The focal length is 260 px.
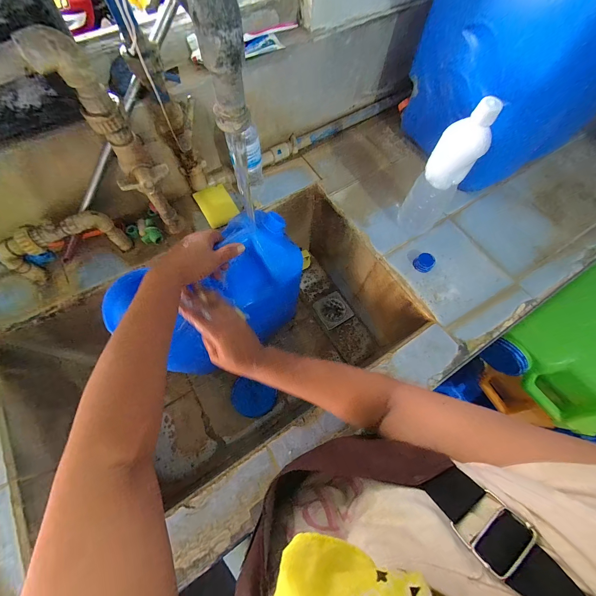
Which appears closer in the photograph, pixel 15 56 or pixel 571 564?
pixel 571 564

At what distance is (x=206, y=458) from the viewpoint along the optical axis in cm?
67.2

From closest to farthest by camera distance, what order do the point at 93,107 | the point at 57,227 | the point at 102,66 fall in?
the point at 93,107 → the point at 102,66 → the point at 57,227

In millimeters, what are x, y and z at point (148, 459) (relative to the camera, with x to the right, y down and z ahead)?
(-124, 134, 220)

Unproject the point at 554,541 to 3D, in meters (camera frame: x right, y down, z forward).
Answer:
(0.142, 0.135, 0.147)

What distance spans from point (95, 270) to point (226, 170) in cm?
36.2

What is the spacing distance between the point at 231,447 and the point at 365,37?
1014mm

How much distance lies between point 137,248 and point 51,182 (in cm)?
16.9

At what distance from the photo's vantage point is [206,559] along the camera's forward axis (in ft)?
1.249

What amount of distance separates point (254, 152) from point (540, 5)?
48.4cm

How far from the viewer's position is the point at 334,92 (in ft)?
2.091

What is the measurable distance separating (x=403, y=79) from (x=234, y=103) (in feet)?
2.143

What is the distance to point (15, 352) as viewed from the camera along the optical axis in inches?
20.95

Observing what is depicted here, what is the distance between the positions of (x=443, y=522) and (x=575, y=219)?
2.475 ft

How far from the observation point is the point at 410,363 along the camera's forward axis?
493mm

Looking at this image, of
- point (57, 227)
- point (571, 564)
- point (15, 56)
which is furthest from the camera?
point (57, 227)

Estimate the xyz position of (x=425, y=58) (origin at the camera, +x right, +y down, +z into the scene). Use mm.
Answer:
(272, -511, 564)

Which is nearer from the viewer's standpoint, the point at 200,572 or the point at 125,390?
the point at 125,390

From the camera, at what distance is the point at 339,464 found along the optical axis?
269 mm

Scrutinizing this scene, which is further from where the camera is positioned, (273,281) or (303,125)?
(303,125)

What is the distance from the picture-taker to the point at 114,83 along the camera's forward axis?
17.12 inches

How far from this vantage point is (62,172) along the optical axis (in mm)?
463

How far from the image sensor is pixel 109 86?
1.435 ft
